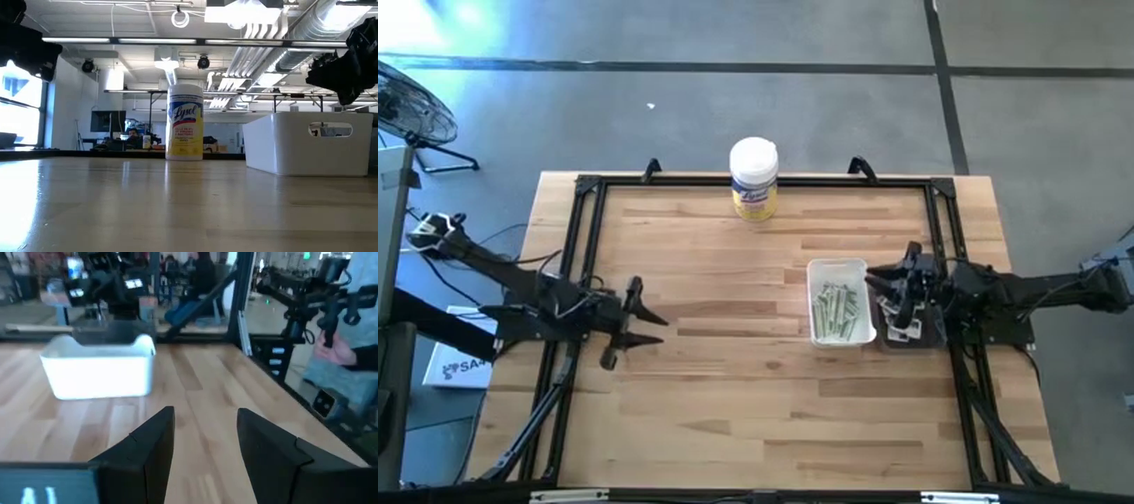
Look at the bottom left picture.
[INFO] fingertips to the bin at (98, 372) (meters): 0.336
